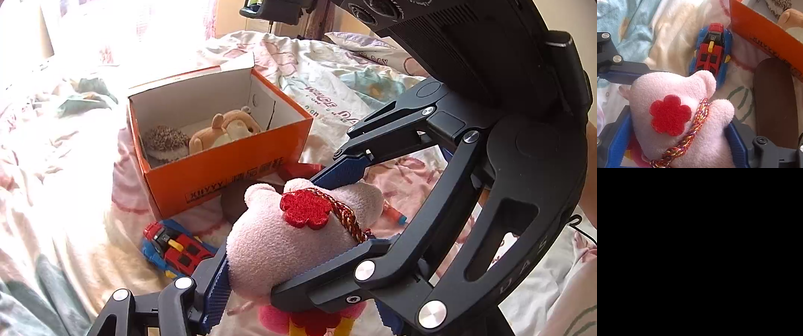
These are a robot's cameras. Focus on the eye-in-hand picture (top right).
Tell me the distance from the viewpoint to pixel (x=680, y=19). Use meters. 0.296 meters.
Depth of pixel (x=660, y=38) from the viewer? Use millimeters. 289 millimeters.
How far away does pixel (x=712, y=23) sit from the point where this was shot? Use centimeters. 26.4 centimeters.
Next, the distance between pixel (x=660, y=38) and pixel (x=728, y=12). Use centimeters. 13.7 centimeters.
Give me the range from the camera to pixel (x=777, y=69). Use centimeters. 22.8 centimeters.
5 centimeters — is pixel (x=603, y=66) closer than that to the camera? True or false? False.
